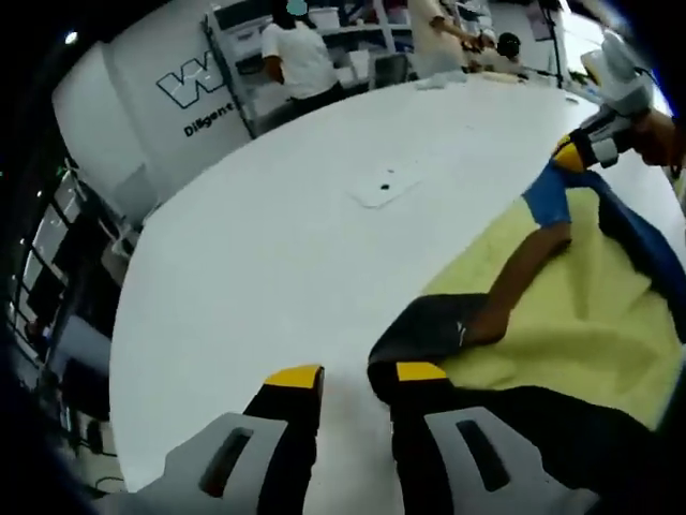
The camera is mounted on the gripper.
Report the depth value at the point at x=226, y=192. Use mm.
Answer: 384 millimetres
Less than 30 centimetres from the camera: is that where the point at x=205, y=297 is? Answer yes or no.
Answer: yes
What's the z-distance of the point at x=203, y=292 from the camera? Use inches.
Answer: 9 inches
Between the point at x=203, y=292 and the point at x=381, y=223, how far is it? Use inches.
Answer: 8 inches
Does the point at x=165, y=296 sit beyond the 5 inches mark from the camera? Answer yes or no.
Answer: yes
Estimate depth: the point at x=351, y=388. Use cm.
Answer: 12 centimetres
